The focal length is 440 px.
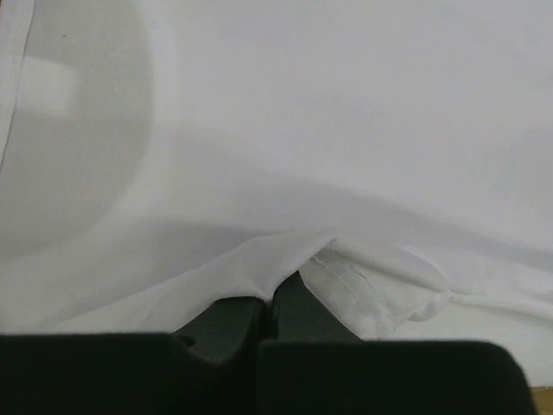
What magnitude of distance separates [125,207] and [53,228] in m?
0.03

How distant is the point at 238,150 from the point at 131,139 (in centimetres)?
5.2

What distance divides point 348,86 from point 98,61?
0.12 meters

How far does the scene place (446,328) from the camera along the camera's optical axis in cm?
24.8

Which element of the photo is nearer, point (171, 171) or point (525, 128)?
point (171, 171)

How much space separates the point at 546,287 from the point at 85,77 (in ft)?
0.93

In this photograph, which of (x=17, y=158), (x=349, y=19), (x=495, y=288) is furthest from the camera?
(x=495, y=288)

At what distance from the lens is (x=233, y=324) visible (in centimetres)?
8.5

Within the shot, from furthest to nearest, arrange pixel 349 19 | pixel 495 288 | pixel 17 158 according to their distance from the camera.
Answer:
pixel 495 288, pixel 349 19, pixel 17 158

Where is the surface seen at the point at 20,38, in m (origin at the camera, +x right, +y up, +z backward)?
(-0.116, 0.077, -0.201)

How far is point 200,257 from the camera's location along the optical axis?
0.22m

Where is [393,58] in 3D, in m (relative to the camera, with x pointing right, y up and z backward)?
(0.064, 0.082, -0.237)

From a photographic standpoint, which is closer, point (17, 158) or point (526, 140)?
point (17, 158)

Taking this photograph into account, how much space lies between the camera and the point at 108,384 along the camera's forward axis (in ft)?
0.11

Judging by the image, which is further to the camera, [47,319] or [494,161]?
[494,161]

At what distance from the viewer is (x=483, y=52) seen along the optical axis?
0.812 ft

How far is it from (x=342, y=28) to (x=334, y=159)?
0.230ft

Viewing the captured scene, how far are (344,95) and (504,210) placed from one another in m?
0.12

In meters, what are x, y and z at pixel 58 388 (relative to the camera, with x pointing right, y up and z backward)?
(-0.016, -0.013, -0.032)

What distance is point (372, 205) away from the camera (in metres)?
0.24

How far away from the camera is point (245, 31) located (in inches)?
8.67

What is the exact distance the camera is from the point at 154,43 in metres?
0.21

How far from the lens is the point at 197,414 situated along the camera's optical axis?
1.82 inches
